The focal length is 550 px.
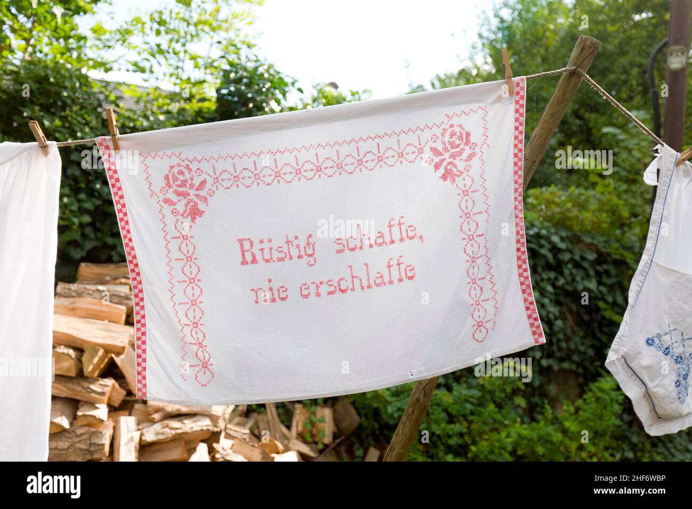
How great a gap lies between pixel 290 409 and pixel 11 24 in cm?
508

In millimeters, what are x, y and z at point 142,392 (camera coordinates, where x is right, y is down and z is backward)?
(-755, 512, -2041)

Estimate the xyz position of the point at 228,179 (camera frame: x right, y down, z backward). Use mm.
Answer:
(-442, -284, -2074)

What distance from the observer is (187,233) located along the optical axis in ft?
6.80

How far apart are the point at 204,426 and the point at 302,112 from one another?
2.14 metres

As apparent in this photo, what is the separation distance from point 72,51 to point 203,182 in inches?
222

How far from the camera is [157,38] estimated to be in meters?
8.13

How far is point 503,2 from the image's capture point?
39.7ft

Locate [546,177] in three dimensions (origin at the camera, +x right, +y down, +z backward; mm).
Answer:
(3792, -1462, -10391)

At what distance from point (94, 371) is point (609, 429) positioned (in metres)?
3.85

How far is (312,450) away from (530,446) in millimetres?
1700

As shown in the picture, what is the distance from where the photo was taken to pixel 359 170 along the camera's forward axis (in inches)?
81.3

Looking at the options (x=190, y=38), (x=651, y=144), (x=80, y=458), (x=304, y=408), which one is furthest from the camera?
(x=190, y=38)

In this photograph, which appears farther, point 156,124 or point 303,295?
point 156,124

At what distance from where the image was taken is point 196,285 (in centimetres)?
206

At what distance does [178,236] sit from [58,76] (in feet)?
10.2

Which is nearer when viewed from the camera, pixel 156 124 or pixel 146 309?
pixel 146 309

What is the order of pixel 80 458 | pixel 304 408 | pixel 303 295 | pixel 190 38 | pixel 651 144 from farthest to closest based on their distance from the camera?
pixel 190 38 → pixel 651 144 → pixel 304 408 → pixel 80 458 → pixel 303 295

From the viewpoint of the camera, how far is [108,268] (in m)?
3.84

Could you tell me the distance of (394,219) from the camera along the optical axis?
2068mm

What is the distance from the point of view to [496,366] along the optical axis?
15.6 ft

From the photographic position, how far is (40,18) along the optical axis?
19.0ft
